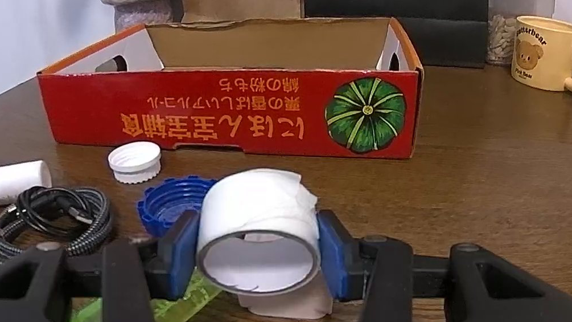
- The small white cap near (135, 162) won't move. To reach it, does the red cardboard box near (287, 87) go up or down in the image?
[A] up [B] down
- [B] down
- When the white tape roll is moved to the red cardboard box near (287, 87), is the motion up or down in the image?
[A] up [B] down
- [A] up
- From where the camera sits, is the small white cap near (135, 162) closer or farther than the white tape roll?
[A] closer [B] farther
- [B] farther
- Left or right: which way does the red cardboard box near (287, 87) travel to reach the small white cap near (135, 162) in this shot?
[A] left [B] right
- [A] left
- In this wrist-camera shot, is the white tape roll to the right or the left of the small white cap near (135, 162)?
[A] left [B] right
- [B] right
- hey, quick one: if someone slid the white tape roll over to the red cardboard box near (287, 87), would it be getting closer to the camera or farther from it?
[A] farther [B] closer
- [A] farther
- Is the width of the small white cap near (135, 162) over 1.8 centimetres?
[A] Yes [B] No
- [A] Yes
